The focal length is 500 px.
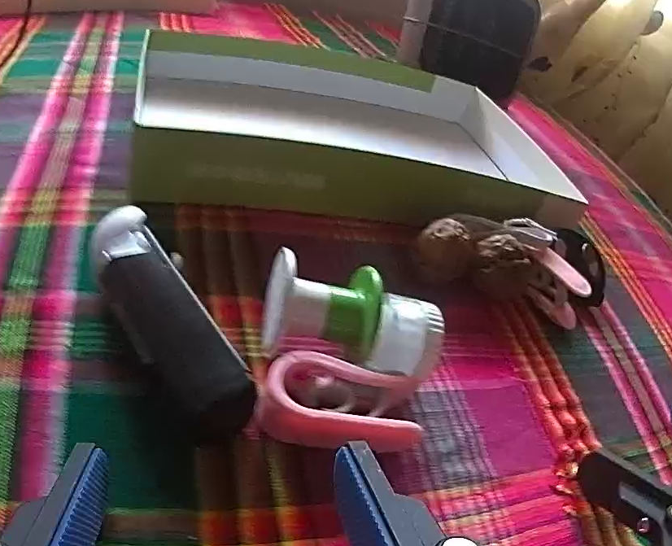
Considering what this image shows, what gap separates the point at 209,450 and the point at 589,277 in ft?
0.687

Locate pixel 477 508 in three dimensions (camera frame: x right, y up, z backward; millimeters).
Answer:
(48, -71, -141)

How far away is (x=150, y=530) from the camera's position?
106mm

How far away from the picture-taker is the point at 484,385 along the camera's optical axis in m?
0.181

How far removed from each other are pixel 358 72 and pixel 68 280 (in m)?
0.249

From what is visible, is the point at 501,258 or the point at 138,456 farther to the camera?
the point at 501,258

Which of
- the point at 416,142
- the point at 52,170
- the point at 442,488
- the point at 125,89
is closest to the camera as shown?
the point at 442,488

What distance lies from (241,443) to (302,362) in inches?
1.13

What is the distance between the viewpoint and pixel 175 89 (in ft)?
0.931

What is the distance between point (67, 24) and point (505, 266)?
409 mm

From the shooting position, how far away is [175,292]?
0.132m

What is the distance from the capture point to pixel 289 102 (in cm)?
30.9

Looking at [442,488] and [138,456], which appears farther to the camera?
[442,488]

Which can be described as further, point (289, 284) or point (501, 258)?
point (501, 258)

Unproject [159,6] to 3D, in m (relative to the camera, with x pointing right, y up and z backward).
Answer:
(-0.161, 0.275, -0.433)

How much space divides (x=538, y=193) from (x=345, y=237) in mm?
108

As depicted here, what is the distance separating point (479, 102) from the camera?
353mm

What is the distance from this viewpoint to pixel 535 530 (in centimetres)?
14.1

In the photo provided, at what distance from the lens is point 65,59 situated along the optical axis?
0.297 meters

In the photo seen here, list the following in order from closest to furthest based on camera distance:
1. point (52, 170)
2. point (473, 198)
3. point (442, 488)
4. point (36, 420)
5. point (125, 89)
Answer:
point (36, 420) → point (442, 488) → point (52, 170) → point (473, 198) → point (125, 89)

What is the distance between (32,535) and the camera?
6.5 centimetres

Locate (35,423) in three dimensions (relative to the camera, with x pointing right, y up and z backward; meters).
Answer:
(-0.081, -0.041, -0.115)

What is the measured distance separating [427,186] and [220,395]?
0.148 meters
